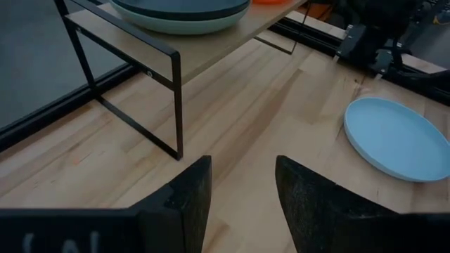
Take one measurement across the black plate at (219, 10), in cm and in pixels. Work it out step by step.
Real size ≈ 13.0 cm
Edge pixels: (129, 10), (242, 10)
Apparent size = 242 - 129 = 113 px
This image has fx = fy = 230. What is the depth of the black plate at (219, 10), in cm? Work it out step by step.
Distance from the camera = focal length · real size / apparent size = 230 · 13.0 / 113 = 26.5 cm
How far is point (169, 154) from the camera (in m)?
0.348
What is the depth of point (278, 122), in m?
0.421
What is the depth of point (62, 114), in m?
0.370
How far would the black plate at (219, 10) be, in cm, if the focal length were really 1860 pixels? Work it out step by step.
Distance from the camera = focal length · real size / apparent size = 1860 · 13.0 / 113 = 214.0 cm
